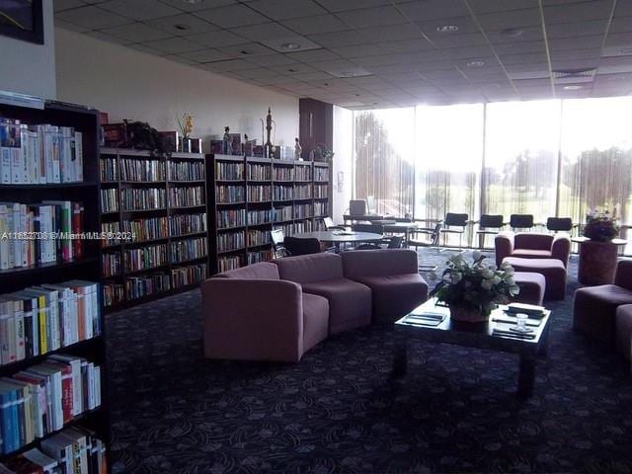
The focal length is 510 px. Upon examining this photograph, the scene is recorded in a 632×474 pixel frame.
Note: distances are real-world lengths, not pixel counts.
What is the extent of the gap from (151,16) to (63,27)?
3.94ft

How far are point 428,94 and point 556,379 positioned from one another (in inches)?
286

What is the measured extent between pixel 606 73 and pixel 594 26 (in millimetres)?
2792

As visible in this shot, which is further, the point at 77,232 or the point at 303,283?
the point at 303,283

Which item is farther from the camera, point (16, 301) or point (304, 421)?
point (304, 421)

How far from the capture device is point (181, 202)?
726 cm

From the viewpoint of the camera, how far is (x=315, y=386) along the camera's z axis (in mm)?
3959

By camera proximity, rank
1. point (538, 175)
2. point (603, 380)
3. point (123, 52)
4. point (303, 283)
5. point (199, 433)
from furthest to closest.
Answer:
point (538, 175) > point (123, 52) > point (303, 283) > point (603, 380) > point (199, 433)

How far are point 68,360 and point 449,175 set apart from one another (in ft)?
34.3

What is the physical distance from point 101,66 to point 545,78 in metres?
6.90

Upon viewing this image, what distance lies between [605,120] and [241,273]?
9.06 metres

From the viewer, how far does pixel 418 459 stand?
9.59ft

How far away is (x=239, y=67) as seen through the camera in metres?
8.01

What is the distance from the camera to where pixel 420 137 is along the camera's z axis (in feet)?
39.3

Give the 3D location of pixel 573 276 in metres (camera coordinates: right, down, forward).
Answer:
(4.30, 0.65, 8.53)

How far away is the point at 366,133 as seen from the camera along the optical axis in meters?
12.6

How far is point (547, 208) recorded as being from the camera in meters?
11.1

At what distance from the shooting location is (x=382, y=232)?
9062 mm

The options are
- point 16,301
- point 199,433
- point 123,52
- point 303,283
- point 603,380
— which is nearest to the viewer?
point 16,301

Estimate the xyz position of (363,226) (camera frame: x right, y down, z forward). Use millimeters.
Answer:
(853, -185, 9102)

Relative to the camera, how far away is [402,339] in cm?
405

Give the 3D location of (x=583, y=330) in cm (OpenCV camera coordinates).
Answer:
(277, 97, 529)

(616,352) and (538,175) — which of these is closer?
(616,352)
